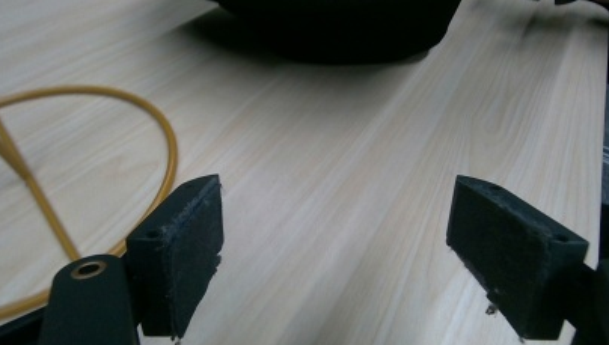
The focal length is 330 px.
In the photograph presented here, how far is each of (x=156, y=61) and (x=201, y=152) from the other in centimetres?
11.2

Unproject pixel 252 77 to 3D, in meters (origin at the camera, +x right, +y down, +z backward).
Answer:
(-0.041, -0.074, -0.257)

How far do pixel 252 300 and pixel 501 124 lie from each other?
0.693ft

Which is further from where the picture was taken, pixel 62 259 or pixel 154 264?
pixel 62 259

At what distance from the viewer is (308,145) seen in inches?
8.41

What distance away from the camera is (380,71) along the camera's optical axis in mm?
271

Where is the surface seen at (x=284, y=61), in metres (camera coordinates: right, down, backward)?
(-0.017, -0.093, -0.273)

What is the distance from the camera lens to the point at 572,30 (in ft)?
1.102

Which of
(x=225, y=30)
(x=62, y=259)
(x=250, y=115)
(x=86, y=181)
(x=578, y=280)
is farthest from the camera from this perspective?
(x=225, y=30)

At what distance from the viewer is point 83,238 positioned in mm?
165

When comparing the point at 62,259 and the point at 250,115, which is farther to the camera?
the point at 250,115

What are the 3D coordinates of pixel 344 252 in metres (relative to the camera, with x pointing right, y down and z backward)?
(0.021, 0.041, -0.167)

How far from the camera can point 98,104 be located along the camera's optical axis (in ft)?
0.743

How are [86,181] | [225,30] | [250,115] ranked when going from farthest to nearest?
1. [225,30]
2. [250,115]
3. [86,181]

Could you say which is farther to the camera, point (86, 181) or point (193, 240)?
point (86, 181)

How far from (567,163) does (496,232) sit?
0.190 metres

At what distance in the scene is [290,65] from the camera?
0.882ft

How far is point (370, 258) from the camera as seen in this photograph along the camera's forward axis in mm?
166

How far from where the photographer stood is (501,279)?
77 millimetres

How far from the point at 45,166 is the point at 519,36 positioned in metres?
0.410

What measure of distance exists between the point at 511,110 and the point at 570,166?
5.8 centimetres

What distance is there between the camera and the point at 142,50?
27.2 cm
